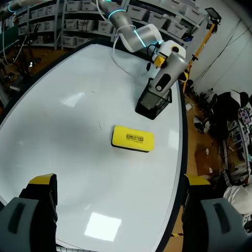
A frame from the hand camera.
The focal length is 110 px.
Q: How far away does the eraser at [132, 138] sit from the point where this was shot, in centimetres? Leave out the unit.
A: 27.6
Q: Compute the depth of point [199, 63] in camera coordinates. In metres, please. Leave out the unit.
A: 1.706
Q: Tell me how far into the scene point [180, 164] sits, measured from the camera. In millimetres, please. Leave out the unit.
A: 306
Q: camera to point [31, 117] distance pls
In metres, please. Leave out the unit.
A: 0.235
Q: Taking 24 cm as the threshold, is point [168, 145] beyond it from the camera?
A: yes
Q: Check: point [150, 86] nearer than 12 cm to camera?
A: no
